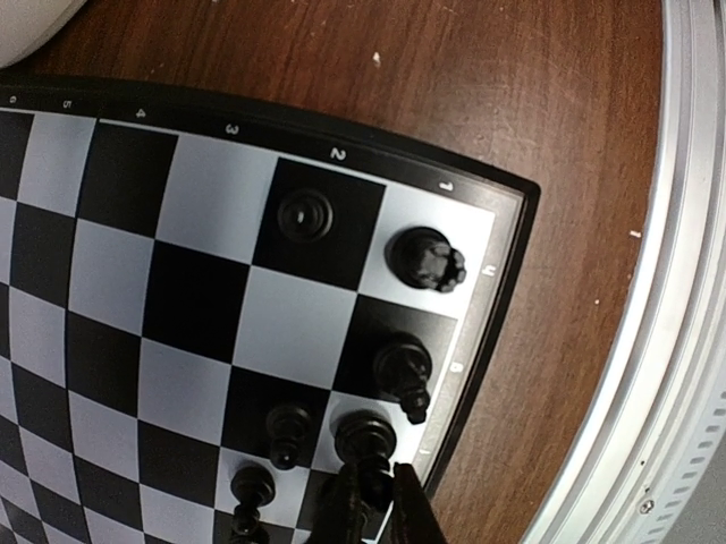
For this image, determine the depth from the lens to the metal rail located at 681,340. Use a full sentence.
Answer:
The distance from the camera to the metal rail located at 681,340 is 13.9 centimeters.
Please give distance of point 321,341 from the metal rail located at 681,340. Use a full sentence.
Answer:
Point 321,341 and the metal rail located at 681,340 are 16.4 centimeters apart.
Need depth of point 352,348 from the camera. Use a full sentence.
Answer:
Point 352,348 appears at a camera distance of 11.0 centimeters.
